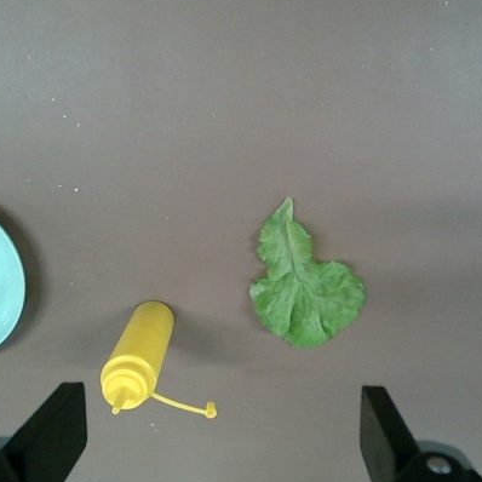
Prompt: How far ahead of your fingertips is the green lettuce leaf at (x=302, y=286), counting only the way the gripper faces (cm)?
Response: Roughly 35.3 cm.

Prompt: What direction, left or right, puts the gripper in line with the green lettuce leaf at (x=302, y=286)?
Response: Right.

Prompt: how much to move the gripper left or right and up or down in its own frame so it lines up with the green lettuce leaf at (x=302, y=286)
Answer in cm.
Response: Right 6.3 cm, down 4.9 cm.

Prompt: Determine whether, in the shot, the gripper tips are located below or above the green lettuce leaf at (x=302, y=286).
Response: Below.

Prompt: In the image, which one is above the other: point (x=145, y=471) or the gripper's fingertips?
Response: The gripper's fingertips.

